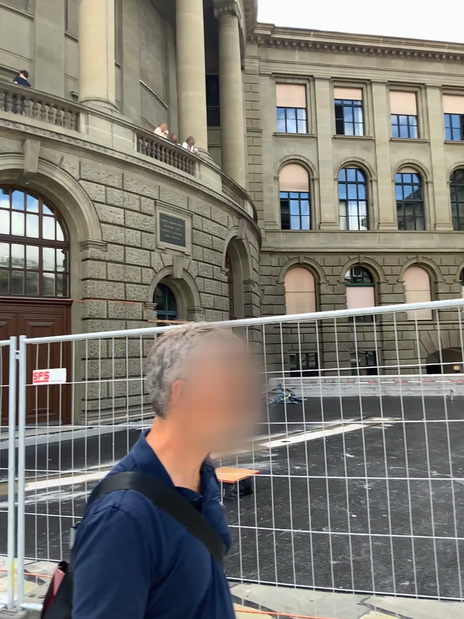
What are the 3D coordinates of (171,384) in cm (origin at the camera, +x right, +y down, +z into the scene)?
(-13, 16, 108)

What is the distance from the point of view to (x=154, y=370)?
109 cm

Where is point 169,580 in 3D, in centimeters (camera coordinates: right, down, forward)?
(-12, 53, 99)

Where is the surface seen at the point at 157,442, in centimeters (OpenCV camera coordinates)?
(-16, 29, 109)

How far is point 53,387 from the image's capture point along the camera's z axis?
3.53 m

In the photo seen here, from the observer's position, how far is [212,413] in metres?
1.09

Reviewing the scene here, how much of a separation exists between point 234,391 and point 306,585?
324 cm

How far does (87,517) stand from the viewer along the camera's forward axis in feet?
3.07

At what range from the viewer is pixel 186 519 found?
1114 mm

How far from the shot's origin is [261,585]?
3.86 m

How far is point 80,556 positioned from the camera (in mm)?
907

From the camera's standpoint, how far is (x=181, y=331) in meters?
1.12

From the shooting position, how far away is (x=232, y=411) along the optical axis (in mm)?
1111

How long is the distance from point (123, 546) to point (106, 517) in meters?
0.06
